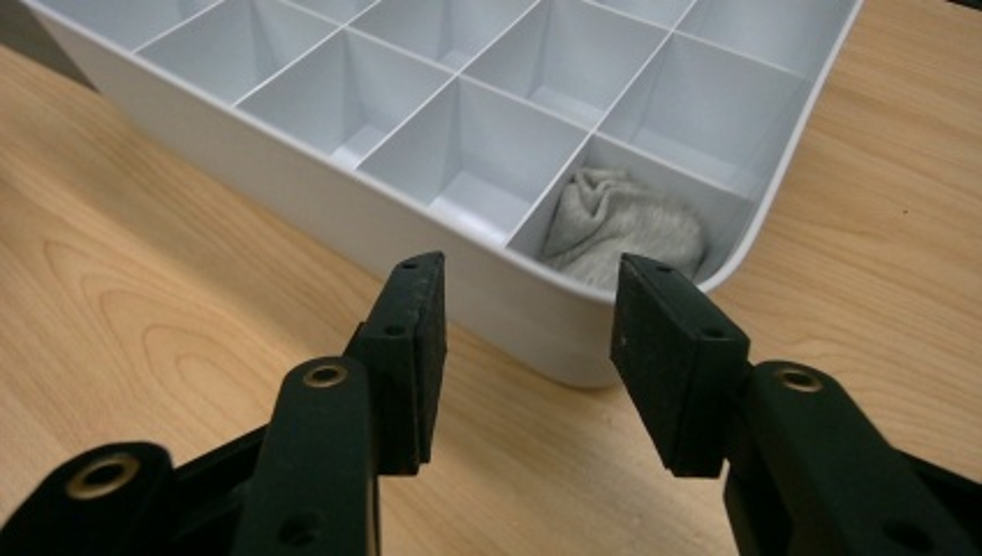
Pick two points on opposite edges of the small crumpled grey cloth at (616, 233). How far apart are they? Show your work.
True size: about 5.7 cm
Endpoints: (556, 204), (693, 272)
Size in pixels = sqrt((693 - 556)^2 + (272 - 204)^2) = 153 px
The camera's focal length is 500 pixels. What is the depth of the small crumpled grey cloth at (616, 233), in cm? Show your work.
Distance = focal length * true size / size in pixels = 500 * 5.7 / 153 = 18.6 cm
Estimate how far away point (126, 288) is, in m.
0.216
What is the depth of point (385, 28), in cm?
24.5
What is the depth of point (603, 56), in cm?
25.1
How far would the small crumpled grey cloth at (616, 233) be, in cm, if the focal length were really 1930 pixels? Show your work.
Distance = focal length * true size / size in pixels = 1930 * 5.7 / 153 = 71.9 cm
